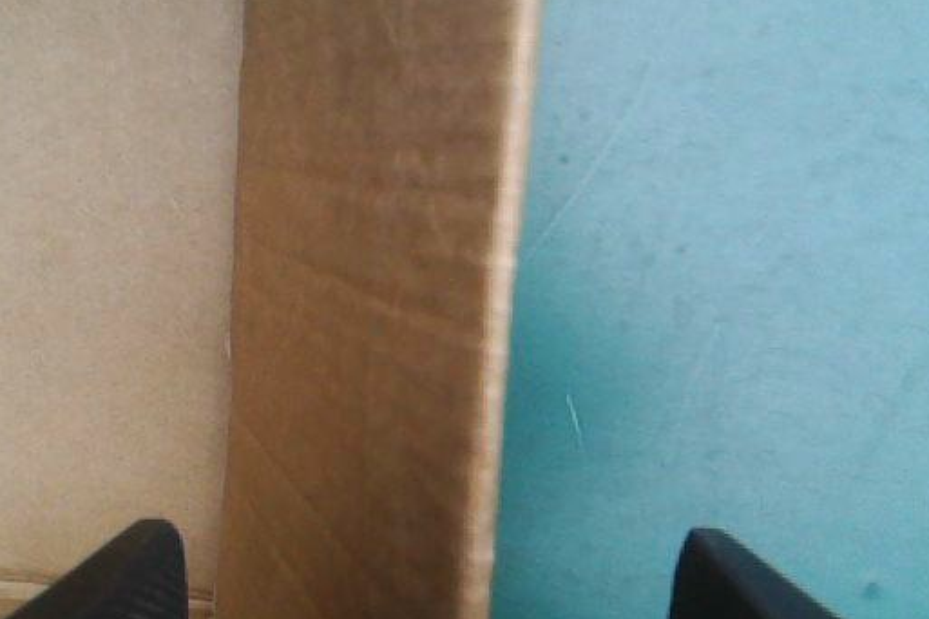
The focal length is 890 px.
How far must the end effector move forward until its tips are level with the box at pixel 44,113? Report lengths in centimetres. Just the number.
9.2

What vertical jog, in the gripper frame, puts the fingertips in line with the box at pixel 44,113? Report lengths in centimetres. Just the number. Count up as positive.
5.3

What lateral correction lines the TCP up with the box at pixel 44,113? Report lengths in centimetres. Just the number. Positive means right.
-8.0

